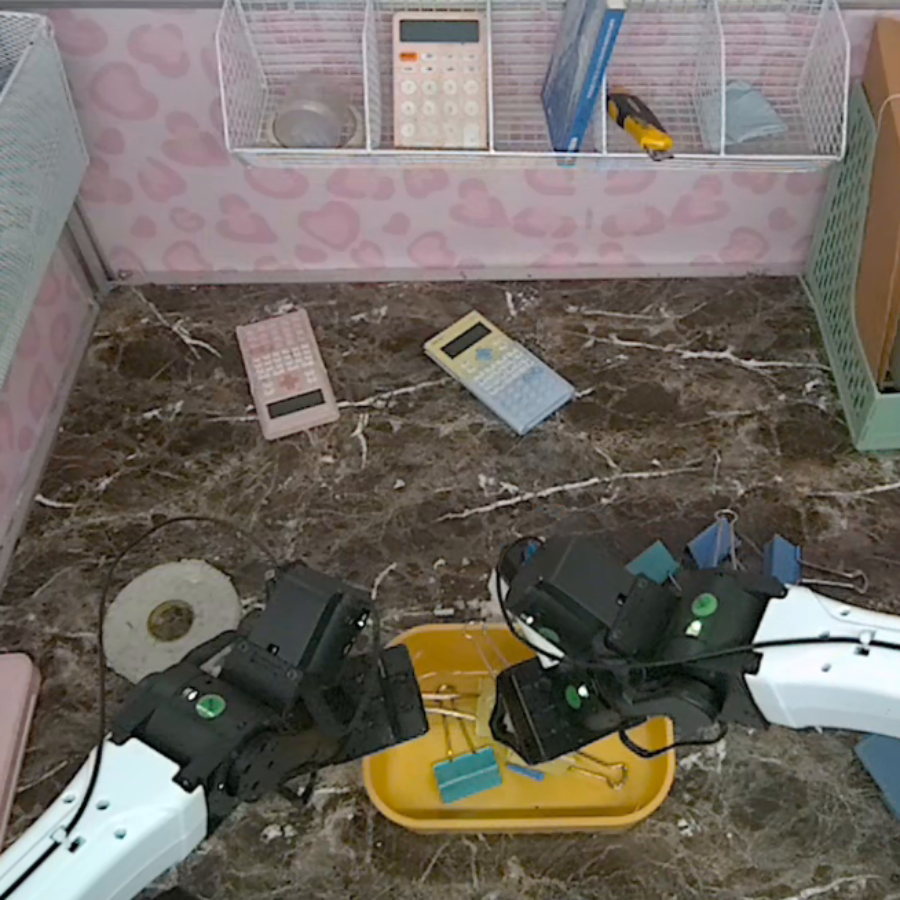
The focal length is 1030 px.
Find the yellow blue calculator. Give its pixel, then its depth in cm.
(474, 347), 114.7 cm
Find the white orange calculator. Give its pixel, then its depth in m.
(439, 59), 0.955 m
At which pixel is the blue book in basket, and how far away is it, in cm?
(581, 61), 90.5 cm
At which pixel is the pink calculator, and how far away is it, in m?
(284, 368), 1.131 m
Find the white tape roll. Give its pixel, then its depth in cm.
(158, 614), 95.4 cm
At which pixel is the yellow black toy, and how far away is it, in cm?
(643, 125), 94.7 cm
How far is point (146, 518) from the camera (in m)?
1.027
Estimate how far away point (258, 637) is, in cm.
63.0
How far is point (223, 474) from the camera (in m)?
1.061
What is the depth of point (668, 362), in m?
1.149
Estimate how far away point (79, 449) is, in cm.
108.6
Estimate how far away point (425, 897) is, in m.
0.803
